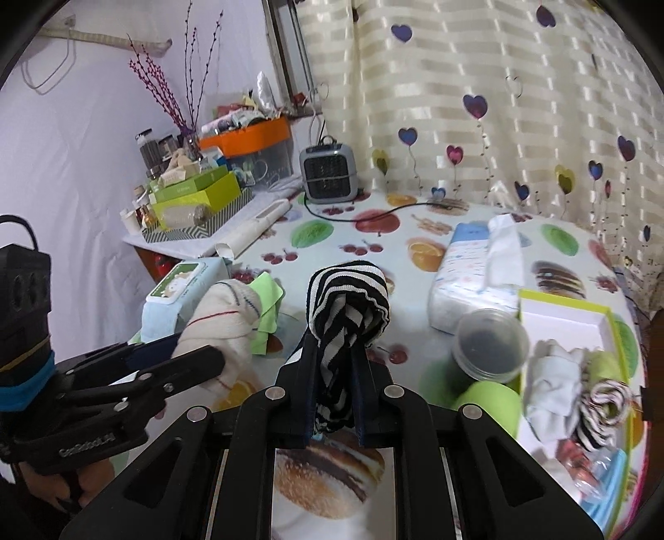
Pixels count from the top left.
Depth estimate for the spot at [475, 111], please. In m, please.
Around 0.441 meters.
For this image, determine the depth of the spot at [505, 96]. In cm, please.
35.1 centimeters or so.
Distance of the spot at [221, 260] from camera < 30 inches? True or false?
True.
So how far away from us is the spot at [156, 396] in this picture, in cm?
It's 9.1 centimeters away.
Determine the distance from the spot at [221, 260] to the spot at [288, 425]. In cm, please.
Straight line: 33.8 centimeters.
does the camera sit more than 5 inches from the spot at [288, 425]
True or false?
False.
